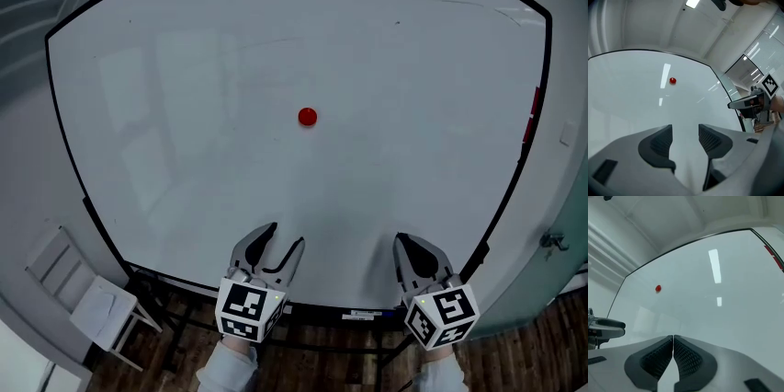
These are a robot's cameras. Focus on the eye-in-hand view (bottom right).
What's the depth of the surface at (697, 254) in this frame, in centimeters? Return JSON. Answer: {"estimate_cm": 31.0}
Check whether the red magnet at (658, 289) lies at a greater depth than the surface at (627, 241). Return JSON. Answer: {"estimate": false}
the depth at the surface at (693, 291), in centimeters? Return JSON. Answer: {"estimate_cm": 22.6}
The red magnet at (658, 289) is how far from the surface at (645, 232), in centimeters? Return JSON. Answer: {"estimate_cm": 213.0}
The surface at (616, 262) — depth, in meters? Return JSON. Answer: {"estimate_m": 0.901}
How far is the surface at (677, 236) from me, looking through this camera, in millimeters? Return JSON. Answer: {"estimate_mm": 1656}
